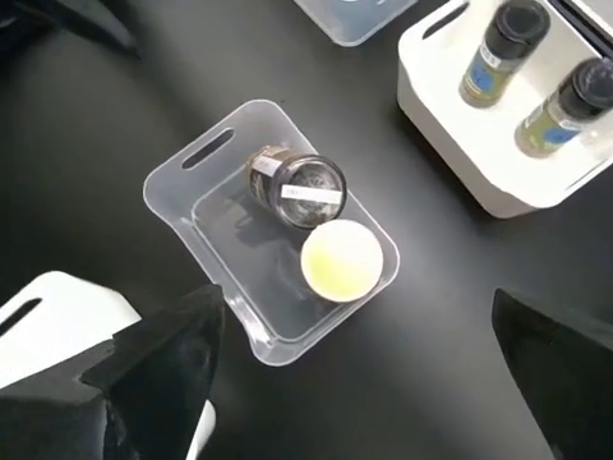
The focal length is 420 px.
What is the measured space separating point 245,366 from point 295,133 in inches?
8.74

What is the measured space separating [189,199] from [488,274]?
0.302m

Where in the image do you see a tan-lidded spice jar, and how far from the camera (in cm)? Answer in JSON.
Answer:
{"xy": [341, 260], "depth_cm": 28.9}

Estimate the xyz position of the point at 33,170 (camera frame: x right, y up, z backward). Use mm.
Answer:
(-297, 65, -458)

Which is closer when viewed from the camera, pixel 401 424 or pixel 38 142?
pixel 401 424

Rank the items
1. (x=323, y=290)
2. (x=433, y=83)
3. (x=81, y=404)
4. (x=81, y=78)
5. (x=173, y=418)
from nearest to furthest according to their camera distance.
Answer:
(x=81, y=404)
(x=173, y=418)
(x=323, y=290)
(x=433, y=83)
(x=81, y=78)

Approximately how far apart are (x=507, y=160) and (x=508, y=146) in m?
0.015

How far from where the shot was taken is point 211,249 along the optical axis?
1.384ft

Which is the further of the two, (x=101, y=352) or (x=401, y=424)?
(x=401, y=424)

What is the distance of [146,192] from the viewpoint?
351mm

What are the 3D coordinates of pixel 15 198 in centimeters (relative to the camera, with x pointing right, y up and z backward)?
(-31.3, 3.4, -45.3)

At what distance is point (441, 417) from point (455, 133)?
257mm

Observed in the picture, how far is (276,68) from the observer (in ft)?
1.506

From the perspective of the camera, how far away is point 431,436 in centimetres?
36.8

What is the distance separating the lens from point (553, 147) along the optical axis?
38.1 centimetres

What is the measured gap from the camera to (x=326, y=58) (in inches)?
17.98

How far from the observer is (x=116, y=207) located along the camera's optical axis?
0.441m

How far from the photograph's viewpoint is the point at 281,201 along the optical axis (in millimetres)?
293
